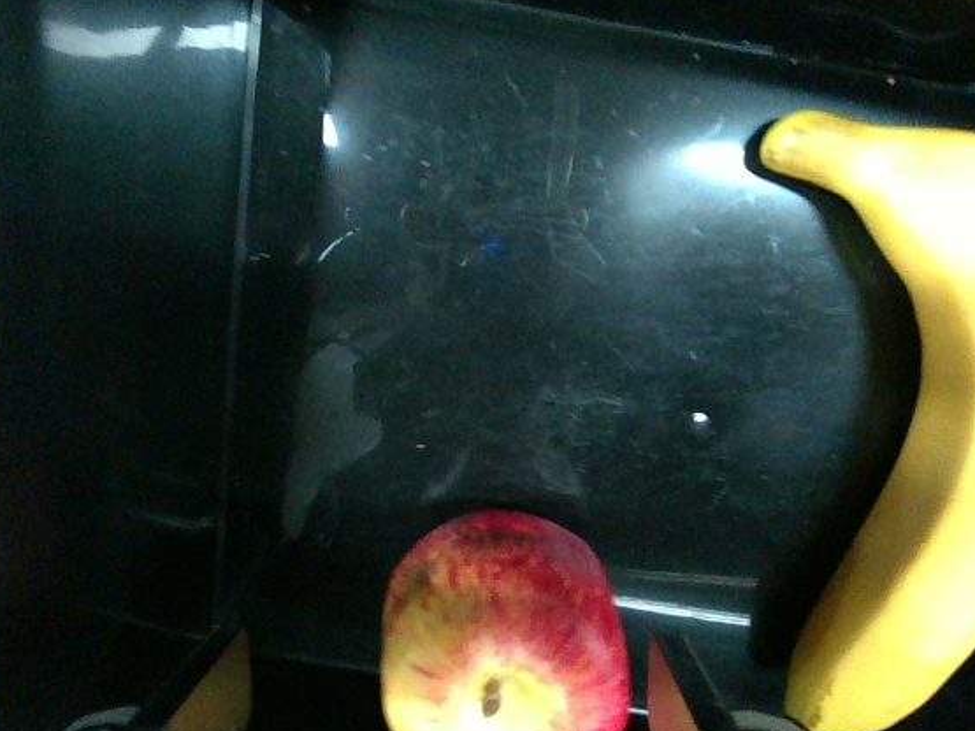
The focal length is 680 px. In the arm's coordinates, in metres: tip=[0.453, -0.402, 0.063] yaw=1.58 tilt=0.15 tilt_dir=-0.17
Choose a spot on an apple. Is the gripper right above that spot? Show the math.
Apple: at (505, 652)
Going straight down, the gripper lands at: (450, 661)
Error right in the picture ≈ 0.014 m
Error up in the picture ≈ 0.002 m
Picture right, in the arm's axes = (cos(yaw), sin(yaw)) = (cos(1.58), sin(1.58)) = (-0.009, 1.000)
Picture up, in the arm's axes = (-sin(yaw), cos(yaw)) = (-1.000, -0.009)
Move = error right · picture right + error up · picture up = 0.014 · (-0.009, 1.000) + 0.002 · (-1.000, -0.009) = (-0.002, 0.014) m
Goal = tip + move = (0.453, -0.402) + (-0.002, 0.014) = (0.451, -0.388) m
Length of the move = √((-0.002)² + 0.014²) = 0.014 m
Lined up (within 0.02 m)? 0.014 < 0.02, so yes
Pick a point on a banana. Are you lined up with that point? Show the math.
Banana: at (917, 424)
Going straight down, the gripper lands at: (450, 661)
Error right in the picture ≈ 0.136 m
Error up in the picture ≈ 0.046 m
Picture right, in the arm's axes = (cos(yaw), sin(yaw)) = (cos(1.58), sin(1.58)) = (-0.009, 1.000)
Picture up, in the arm's axes = (-sin(yaw), cos(yaw)) = (-1.000, -0.009)
Move = error right · picture right + error up · picture up = 0.136 · (-0.009, 1.000) + 0.046 · (-1.000, -0.009) = (-0.047, 0.136) m
Goal = tip + move = (0.453, -0.402) + (-0.047, 0.136) = (0.406, -0.266) m
Length of the move = √((-0.047)² + 0.136²) = 0.144 m
Lined up (within 0.02 m)? 0.144 ≥ 0.02, so no
